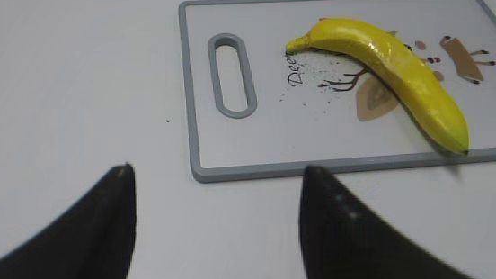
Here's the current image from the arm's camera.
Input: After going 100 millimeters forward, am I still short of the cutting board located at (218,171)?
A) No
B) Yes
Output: B
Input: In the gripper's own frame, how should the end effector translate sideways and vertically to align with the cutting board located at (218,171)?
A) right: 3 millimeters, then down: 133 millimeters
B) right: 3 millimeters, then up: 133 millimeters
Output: A
